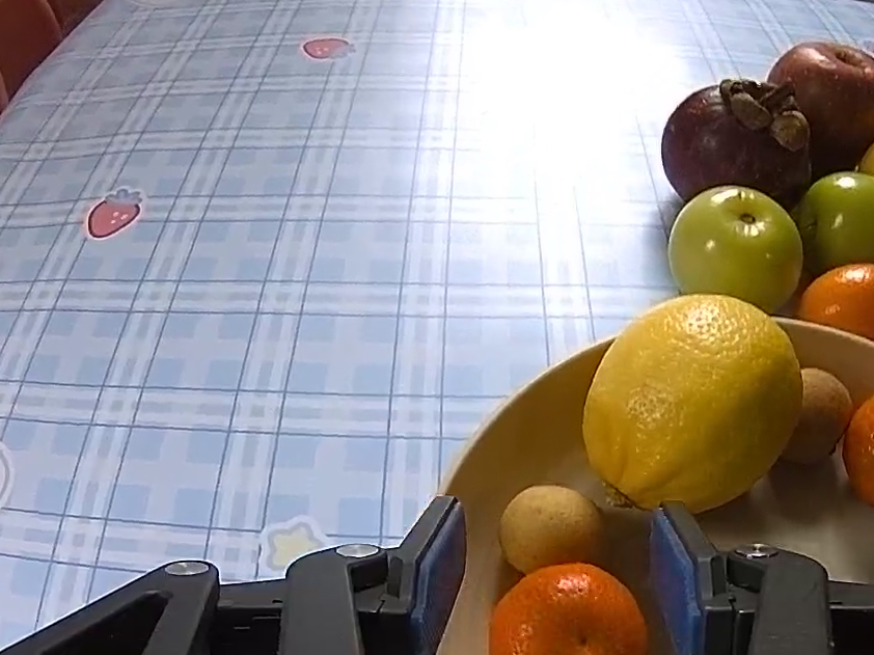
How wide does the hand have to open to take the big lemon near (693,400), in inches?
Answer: approximately 2.0 inches
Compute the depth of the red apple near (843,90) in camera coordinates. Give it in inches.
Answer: approximately 12.0 inches
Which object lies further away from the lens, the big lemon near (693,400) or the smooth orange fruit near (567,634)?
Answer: the big lemon
